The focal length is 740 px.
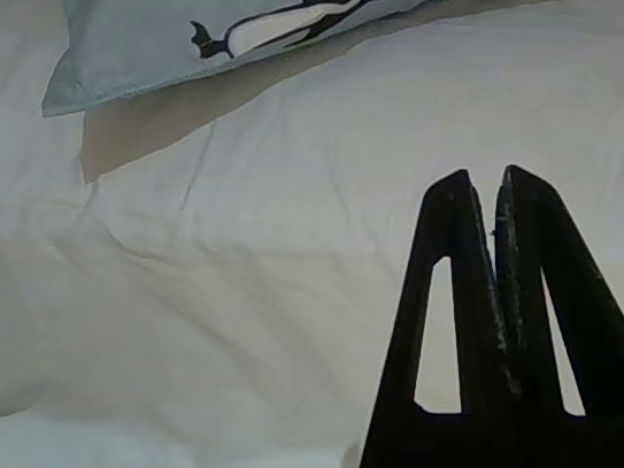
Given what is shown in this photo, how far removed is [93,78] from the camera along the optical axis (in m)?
0.36

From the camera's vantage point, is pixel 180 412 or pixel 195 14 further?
pixel 180 412

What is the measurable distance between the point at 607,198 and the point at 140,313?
0.888 ft

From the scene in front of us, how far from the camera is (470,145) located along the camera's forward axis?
0.38m

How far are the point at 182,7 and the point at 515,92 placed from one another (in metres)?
0.17

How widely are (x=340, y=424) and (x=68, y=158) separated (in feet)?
0.74

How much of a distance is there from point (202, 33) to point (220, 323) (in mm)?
165

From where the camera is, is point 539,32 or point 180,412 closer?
point 539,32

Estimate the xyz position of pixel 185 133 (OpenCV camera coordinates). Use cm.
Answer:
(-6.7, -5.5, 41.8)

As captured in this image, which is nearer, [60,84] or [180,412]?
[60,84]

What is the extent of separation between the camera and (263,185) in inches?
15.61

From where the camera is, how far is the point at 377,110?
397 mm

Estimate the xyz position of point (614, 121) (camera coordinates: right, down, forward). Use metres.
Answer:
(0.157, -0.059, 0.367)

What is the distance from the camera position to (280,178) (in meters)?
0.40

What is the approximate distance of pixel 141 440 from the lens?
541 millimetres

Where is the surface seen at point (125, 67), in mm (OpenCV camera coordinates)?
(-86, -78, 364)

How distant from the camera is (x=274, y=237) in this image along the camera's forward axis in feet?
1.30

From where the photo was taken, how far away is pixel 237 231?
40.1 centimetres

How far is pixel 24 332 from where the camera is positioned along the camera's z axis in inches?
19.05

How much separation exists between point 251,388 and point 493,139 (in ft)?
0.72

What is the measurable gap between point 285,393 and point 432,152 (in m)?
0.19
